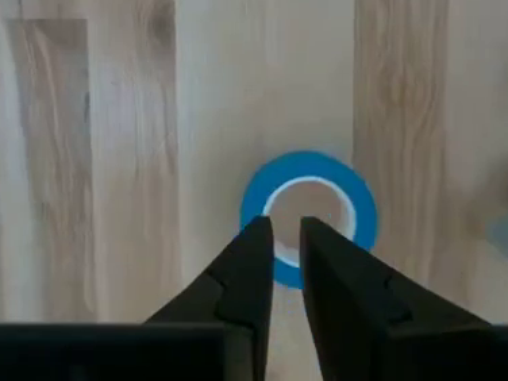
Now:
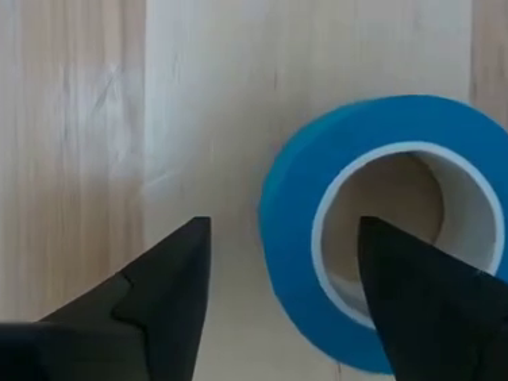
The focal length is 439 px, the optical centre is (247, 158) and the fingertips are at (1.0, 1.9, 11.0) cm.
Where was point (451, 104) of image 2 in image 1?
[334, 162]
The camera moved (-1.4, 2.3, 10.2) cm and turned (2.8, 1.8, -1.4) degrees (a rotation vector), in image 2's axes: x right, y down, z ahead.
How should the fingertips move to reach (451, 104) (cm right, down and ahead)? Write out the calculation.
Same point in image 1: (334, 162)
Lens distortion: small
Corrected for the turn = (334, 162) rotated by (-2.8, -1.8, 1.4) degrees = (320, 185)
Parallax in x = 320 − 451 = -131 px
Pixels from centre = 320 − 247 = 73 px
Depth = (focal length × move right − pixels from centre × move ahead) ÷ parallax = (439 × (-1.4) − 73 × 10.2) ÷ (-131) = (-614.6 − 744.6) ÷ (-131) = -1359.2 ÷ (-131) = 10.4 cm
Right of the camera = (x − centre x) × depth ÷ focal length = (451 − 247) × 10.4 ÷ 439 = 4.8 cm
Down from the camera = (y − centre y) × depth ÷ focal length = (104 − 158) × 10.4 ÷ 439 = -1.3 cm
From the fingertips = (right, down, depth) − fingertips = (4.8, -1.3, 10.4) − (1.0, 1.9, 11.0) = (3.8, -3.2, -0.6) cm
Would closing now pinch that exact spot? no
